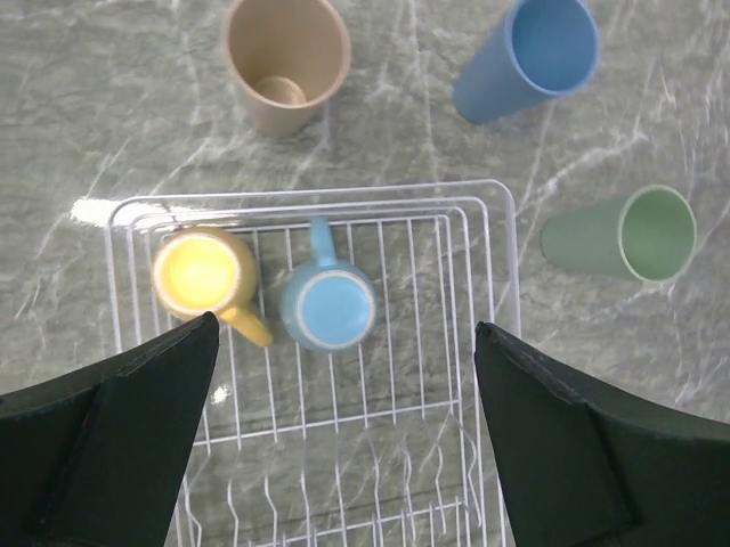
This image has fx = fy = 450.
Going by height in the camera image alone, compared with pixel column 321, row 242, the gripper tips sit lower.
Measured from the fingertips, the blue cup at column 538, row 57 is 38.8 cm away.
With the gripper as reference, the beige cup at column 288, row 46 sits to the left.
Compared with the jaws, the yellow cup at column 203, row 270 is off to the left.
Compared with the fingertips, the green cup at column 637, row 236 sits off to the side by 28.1 cm to the right.
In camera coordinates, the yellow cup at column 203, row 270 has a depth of 30.2 cm.
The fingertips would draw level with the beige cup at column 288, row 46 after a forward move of 29.7 cm.
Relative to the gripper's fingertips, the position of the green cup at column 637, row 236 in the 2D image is higher.
